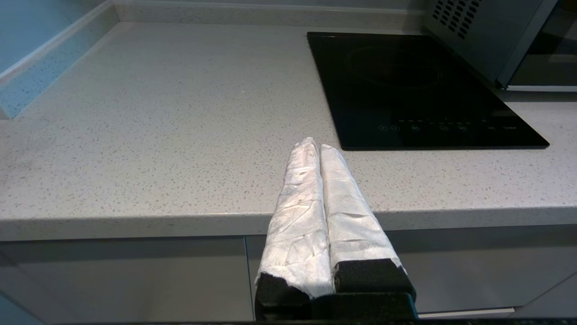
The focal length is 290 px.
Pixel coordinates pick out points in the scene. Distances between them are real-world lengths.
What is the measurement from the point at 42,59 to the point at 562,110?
0.90 metres

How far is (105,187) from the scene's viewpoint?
336mm

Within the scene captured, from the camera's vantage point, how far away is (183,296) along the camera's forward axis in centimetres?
42.7

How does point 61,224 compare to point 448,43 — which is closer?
point 61,224

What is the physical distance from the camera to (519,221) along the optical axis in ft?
1.16

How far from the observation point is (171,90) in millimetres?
494

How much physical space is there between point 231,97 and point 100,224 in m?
0.27

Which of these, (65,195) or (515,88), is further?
(515,88)

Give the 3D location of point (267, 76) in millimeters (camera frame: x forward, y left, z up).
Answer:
(544, 40, 164)

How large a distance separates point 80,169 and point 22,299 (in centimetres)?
23.5

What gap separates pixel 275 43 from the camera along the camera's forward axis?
0.67 meters

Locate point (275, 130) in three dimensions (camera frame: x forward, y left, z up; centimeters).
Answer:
(42.5, 1.9, 5.0)

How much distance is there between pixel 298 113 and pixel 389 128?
14.0 cm

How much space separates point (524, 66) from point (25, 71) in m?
0.79

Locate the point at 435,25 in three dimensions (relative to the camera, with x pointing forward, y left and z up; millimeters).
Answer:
(694, -354, 336)

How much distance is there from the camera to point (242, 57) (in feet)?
1.99

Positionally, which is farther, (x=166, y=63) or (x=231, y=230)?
(x=166, y=63)

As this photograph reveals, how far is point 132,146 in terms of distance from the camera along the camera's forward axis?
38.7cm

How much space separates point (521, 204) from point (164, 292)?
19.07 inches

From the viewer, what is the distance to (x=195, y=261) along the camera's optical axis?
36.8cm

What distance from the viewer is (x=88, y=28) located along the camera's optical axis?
59.9cm

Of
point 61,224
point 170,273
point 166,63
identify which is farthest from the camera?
point 166,63

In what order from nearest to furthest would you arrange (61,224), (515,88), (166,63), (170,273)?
1. (61,224)
2. (170,273)
3. (515,88)
4. (166,63)
